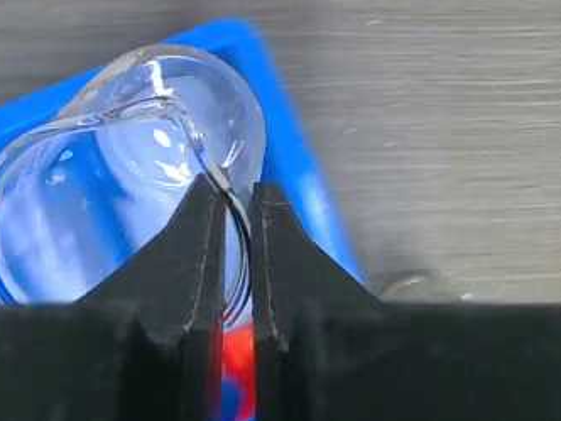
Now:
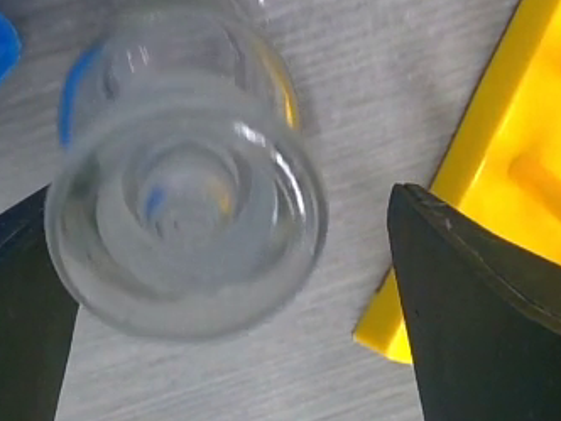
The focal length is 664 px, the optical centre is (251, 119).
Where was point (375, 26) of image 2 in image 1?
hidden
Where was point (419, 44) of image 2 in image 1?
hidden
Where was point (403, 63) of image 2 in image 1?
hidden
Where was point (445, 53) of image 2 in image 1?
hidden
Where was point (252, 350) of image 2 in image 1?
out of view
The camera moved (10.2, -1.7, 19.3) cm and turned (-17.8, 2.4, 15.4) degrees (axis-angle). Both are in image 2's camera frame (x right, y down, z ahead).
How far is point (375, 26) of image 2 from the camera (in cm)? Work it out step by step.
Same point in image 1: hidden, so can't triangulate
Estimated depth ≈ 17.6 cm
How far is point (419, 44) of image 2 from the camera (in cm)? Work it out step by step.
Same point in image 1: hidden, so can't triangulate
Estimated depth ≈ 17.9 cm
